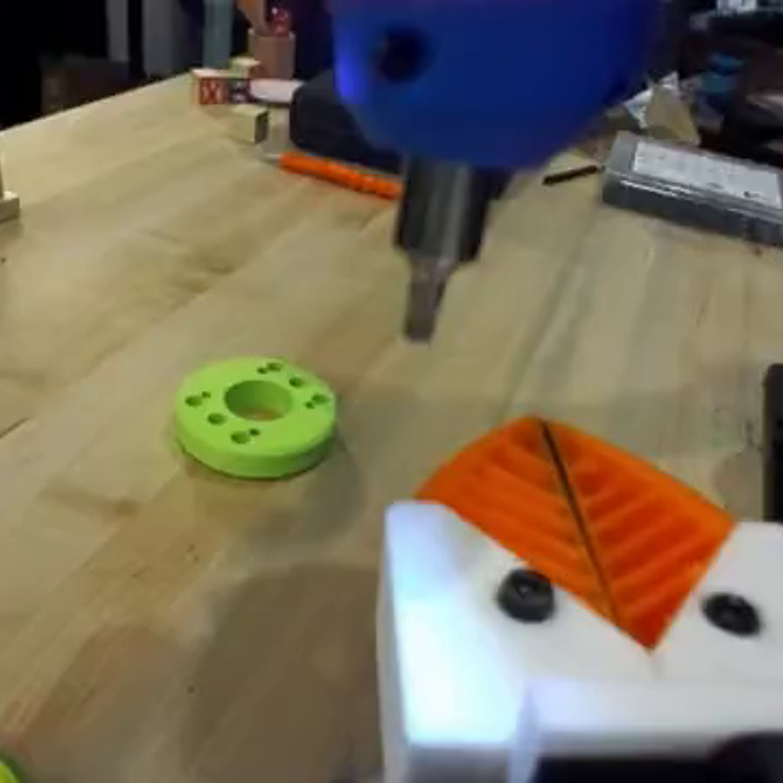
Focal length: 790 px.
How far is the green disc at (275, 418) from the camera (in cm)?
41.7
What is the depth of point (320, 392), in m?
0.444
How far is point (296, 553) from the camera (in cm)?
37.3
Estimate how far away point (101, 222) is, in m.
0.623
